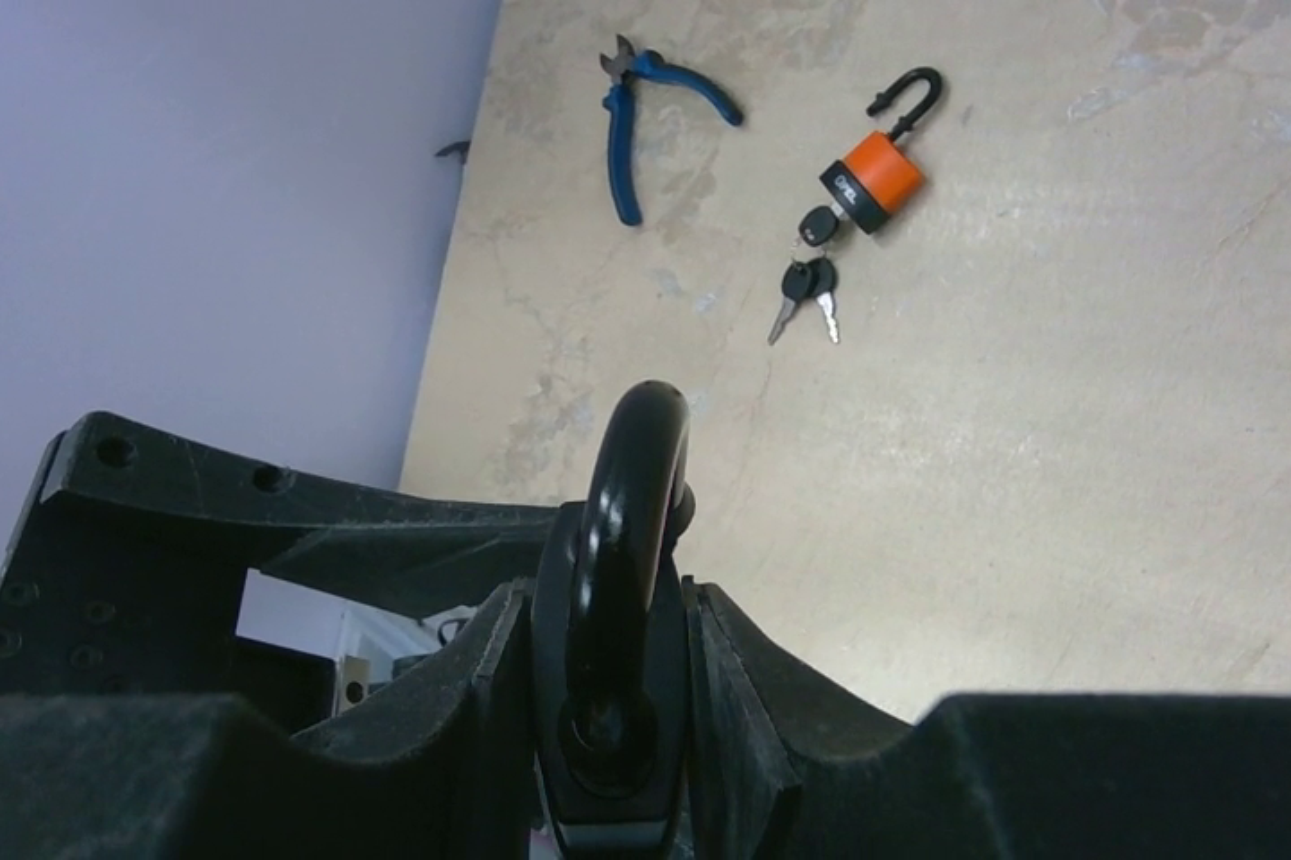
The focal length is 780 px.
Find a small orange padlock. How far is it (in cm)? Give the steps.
Position in the image: (870, 180)
Edge pixels: (848, 213), (941, 78)
Apparent span = sqrt((941 - 848)**2 + (213 - 78)**2) = 164 px
Physical span ~ 9.1 cm
Distance from the camera = focal length * physical span / apparent span = 780 * 9.1 / 164 = 43.3 cm
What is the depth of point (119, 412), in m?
0.615
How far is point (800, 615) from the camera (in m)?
0.467
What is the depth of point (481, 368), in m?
0.699
